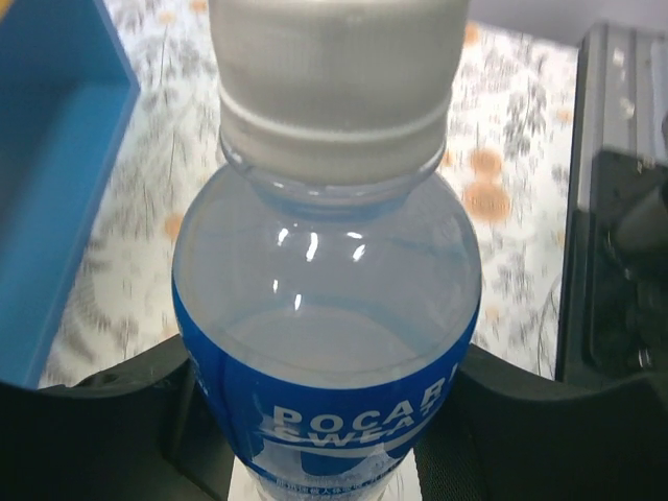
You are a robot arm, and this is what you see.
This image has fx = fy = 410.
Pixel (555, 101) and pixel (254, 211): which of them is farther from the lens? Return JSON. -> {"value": "pixel (555, 101)"}
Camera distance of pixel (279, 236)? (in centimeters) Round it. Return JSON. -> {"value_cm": 6}
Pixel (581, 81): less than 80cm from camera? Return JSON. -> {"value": true}
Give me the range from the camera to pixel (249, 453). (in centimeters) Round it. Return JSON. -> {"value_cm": 8}
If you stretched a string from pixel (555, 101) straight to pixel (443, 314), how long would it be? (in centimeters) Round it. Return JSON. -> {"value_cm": 41}
